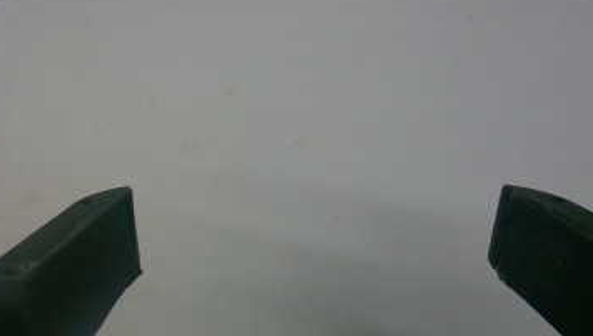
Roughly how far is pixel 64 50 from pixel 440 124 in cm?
26.6

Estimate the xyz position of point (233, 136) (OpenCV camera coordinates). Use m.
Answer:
(-0.034, -0.017, 0.195)

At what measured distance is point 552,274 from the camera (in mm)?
77

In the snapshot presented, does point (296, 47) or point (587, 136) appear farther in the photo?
point (296, 47)

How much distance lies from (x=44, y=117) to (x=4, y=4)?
189 mm

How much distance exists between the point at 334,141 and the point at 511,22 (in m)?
0.14

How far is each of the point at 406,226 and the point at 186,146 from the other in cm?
11.8

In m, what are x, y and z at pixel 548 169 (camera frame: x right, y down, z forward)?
(0.111, 0.001, 0.166)

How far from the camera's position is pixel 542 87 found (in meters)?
0.19

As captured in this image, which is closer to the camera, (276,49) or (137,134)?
(137,134)

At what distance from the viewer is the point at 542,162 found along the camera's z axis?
0.17 m

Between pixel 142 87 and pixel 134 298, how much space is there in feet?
0.44

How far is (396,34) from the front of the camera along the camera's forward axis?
231 mm

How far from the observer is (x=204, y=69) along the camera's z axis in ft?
0.76

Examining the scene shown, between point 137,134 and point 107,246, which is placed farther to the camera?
point 137,134

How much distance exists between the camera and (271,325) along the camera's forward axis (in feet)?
0.45

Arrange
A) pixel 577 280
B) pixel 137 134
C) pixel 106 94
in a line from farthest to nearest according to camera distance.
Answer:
pixel 106 94 > pixel 137 134 > pixel 577 280

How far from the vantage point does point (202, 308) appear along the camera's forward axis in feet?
0.47

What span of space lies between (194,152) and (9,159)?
0.11 metres

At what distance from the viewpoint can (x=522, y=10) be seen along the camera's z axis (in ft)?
0.76

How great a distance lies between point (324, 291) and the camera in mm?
143

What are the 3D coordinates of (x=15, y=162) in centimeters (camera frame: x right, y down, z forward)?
(-16.2, -0.3, 20.0)

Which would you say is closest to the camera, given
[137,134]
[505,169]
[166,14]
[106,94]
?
[505,169]
